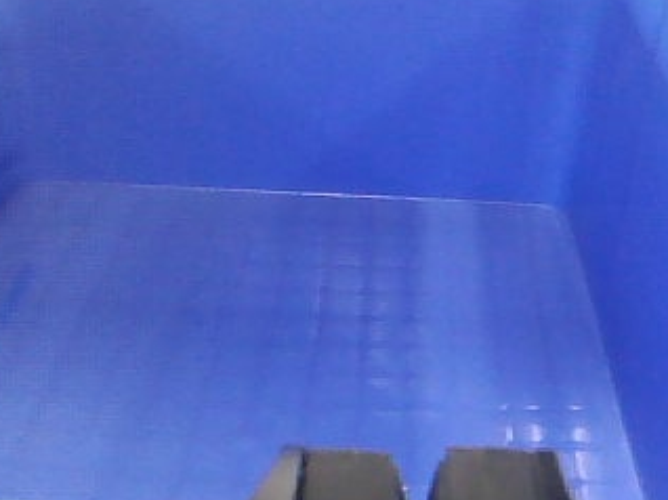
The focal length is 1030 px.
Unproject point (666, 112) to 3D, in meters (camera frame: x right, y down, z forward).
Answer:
(0.118, -0.049, 0.366)

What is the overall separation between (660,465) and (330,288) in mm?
181

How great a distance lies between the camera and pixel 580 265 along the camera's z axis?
19.40 inches

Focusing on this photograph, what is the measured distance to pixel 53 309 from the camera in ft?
1.493

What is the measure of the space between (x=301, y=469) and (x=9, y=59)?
0.448 meters

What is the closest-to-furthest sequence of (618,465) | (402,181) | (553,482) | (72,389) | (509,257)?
(553,482) → (618,465) → (72,389) → (509,257) → (402,181)

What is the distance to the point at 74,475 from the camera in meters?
0.365

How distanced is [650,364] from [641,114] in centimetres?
10.0

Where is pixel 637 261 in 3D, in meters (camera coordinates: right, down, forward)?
(0.119, 0.004, 0.402)

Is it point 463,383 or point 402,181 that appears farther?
point 402,181

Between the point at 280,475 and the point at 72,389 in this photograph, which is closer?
the point at 280,475

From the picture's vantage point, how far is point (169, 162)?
0.548 metres

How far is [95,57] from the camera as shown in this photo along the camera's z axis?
1.711 ft

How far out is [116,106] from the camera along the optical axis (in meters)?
0.533

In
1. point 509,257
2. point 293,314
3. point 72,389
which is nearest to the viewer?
point 72,389

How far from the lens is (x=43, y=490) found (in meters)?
0.369

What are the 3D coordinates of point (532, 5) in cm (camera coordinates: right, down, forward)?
(9.4, -11.6, 49.5)

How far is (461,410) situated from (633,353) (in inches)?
2.76

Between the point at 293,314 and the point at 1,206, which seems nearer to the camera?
the point at 293,314

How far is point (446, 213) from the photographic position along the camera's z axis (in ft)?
1.765

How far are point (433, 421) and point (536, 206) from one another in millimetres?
184

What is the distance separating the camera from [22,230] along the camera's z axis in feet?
1.693

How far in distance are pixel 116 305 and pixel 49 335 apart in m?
0.033
